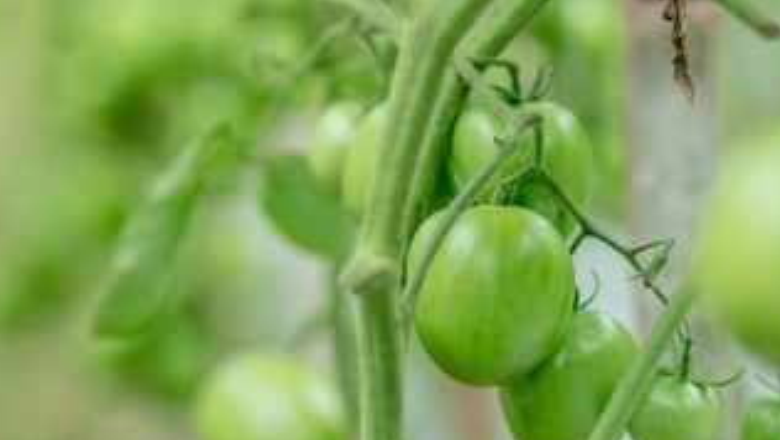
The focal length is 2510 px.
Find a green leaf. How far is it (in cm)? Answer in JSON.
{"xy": [159, 238], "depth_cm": 81.4}
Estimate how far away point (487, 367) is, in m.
0.58
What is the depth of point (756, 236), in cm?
44.3
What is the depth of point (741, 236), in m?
0.45
